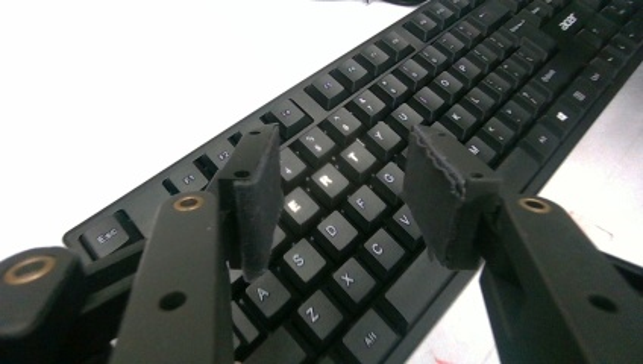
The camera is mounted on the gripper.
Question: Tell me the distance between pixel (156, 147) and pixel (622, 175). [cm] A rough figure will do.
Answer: 27 centimetres

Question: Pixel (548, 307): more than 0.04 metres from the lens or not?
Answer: Yes

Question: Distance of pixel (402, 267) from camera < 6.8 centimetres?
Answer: No

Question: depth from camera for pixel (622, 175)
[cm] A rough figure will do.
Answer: 20 centimetres

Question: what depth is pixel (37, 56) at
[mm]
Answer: 191 millimetres

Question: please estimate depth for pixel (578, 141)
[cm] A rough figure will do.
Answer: 18 centimetres

